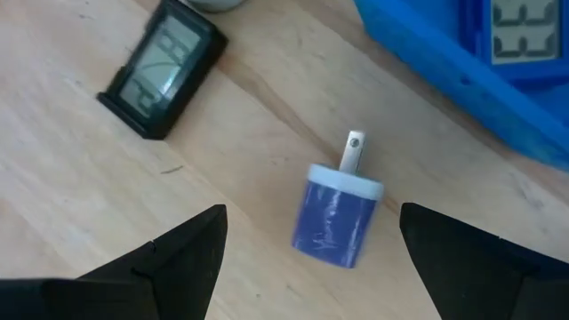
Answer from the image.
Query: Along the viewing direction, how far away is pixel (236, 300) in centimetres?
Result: About 14.2 centimetres.
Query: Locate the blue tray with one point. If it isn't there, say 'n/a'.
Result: (453, 61)
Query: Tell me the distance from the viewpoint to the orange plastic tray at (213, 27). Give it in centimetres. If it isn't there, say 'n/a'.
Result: n/a
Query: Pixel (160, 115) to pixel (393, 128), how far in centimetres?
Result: About 10.7 centimetres.
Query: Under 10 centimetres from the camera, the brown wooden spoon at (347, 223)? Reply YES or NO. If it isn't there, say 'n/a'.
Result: n/a
